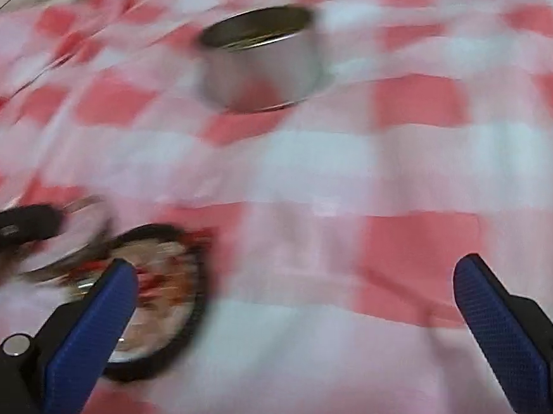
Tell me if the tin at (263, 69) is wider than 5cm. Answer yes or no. yes
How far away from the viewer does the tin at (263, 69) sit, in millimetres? 255mm
